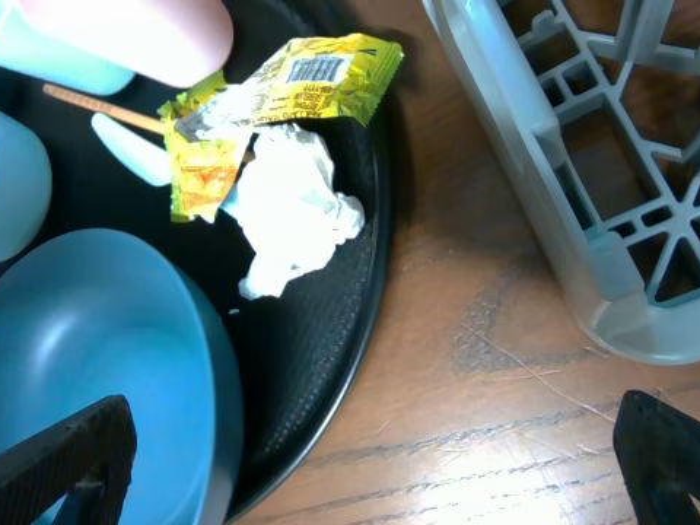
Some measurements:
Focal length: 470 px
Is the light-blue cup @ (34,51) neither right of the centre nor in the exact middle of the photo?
Yes.
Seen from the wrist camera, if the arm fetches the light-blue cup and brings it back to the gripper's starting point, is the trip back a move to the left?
No.
